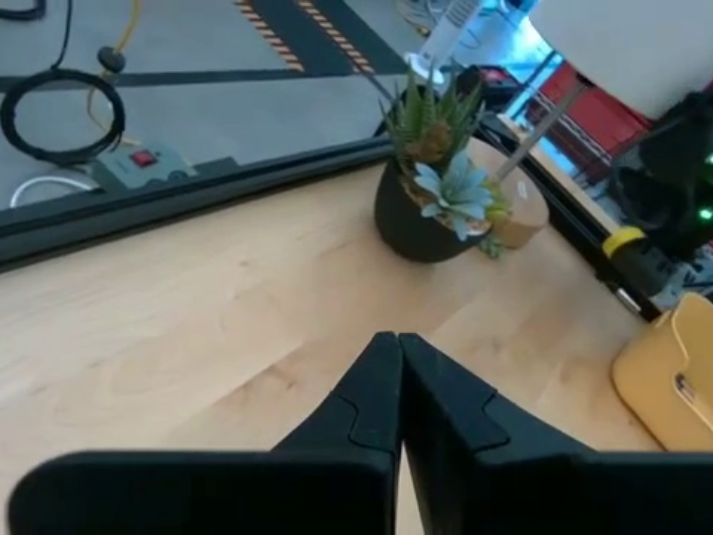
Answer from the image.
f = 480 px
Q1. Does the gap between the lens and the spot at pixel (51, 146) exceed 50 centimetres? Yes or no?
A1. yes

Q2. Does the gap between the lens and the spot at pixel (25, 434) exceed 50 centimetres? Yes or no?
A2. no

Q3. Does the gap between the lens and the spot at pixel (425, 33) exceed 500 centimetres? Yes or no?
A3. no

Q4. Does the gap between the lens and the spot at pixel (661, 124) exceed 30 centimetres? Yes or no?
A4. yes

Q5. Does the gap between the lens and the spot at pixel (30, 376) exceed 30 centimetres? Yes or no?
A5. no

